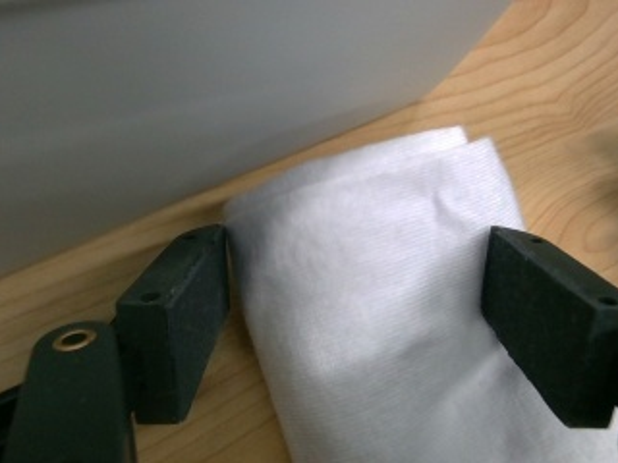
Guess how far the cloth at [369, 290] is from the lens. [mm] Roughly is fine.
Around 95 millimetres.

Guess how far point [174, 220] is from the lens. [mm] Roughly is fine.
Around 144 millimetres.

Guess how far point [400, 195] is from the lens. [mm] Roughly is fine.
Around 100 millimetres.

Guess how far point [364, 294] is from the lens. [mm] Roughly is fine.
Around 95 millimetres.

Guess how far point [327, 170] is from the lens. [mm] Roughly is fine.
Around 122 millimetres.

